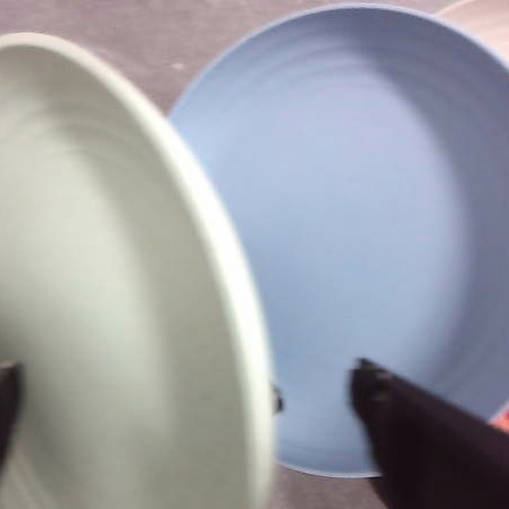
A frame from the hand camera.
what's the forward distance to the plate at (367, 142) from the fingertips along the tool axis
About 12.2 cm
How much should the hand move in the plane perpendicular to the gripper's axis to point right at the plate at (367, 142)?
Right by 8.0 cm and up by 4.6 cm
